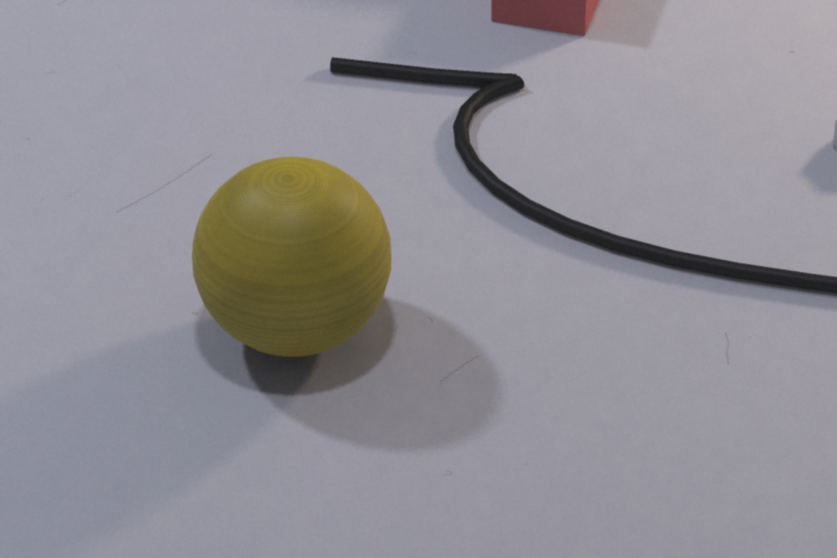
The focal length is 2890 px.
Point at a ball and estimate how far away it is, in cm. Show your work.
Pixel: (291, 256)
Edges: (192, 256), (391, 256)
Size in pixels = 391 - 192 = 199 px
Real size ≈ 7.2 cm
Depth = focal length · real size / size in pixels = 2890 · 7.2 / 199 = 104.6 cm
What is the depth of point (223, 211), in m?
1.035
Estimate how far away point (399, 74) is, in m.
1.197
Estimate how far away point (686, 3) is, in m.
1.241
